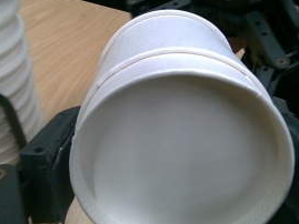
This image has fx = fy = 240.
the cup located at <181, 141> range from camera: 7 cm.
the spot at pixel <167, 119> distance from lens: 7 cm.
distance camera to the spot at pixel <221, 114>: 7 cm.
